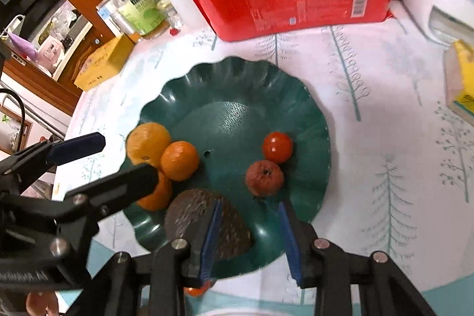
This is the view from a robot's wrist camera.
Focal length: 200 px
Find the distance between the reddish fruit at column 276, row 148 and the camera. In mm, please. Close to 170 millimeters.
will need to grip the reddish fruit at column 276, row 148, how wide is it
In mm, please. It measures about 26 millimeters.
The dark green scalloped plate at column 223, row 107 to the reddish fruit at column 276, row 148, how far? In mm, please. Around 90 millimeters.
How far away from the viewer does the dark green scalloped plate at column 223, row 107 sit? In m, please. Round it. The camera is 0.23 meters from the dark green scalloped plate at column 223, row 107.
